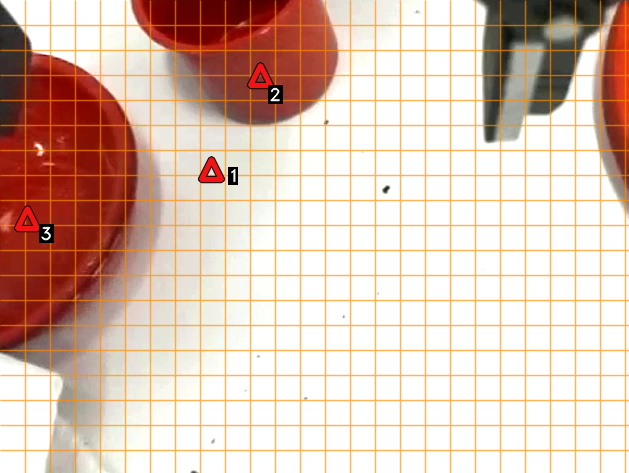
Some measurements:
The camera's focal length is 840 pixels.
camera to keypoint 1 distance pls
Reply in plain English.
Close to 46.9 centimeters.
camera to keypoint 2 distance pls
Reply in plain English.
Keypoint 2 sits about 42.4 centimeters away.
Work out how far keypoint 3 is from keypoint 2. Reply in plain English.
Around 15.5 centimeters, point to point.
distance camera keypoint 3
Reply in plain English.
Maybe 47.6 centimeters.
